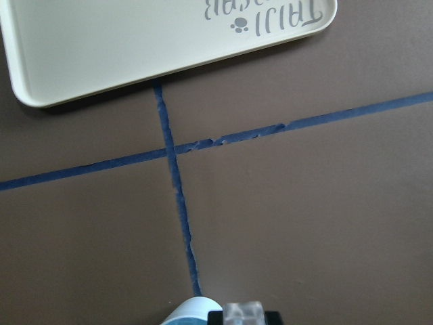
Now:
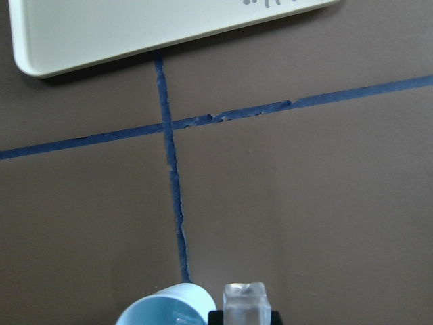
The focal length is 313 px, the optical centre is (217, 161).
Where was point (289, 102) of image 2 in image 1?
[282, 125]
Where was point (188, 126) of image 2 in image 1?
[190, 150]
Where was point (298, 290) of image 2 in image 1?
[299, 295]
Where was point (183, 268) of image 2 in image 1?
[194, 283]
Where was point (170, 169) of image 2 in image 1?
[176, 192]
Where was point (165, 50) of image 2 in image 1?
[163, 78]
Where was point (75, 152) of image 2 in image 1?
[81, 179]
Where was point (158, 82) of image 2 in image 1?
[159, 109]
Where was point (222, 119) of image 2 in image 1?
[222, 143]
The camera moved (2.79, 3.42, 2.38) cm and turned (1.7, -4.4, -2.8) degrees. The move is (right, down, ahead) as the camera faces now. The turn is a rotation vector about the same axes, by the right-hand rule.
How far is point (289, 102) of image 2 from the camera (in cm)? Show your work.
In image 1: (282, 125)
Lens distortion: small
With the camera's turn undone = (282, 125) rotated by (-1.7, 4.4, 2.8) degrees = (309, 138)
Disparity in y = 138 - 102 = 36 px
Pixels from centre = 138 - 161 = -23 px
Depth = (focal length × move down - pixels from centre × move ahead) / disparity = (313 × 3.42 - (-23) × 2.38) / 36 = (1070.46 - (-54.74)) / 36 = 1125.2 / 36 = 31.3 cm
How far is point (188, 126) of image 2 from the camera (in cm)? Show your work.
In image 1: (190, 150)
Lens distortion: small
With the camera's turn undone = (190, 150) rotated by (-1.7, 4.4, 2.8) degrees = (214, 159)
Disparity in y = 159 - 126 = 33 px
Pixels from centre = 159 - 161 = -2 px
Depth = (focal length × move down - pixels from centre × move ahead) / disparity = (313 × 3.42 - (-2) × 2.38) / 33 = (1070.46 - (-4.76)) / 33 = 1075.22 / 33 = 32.6 cm
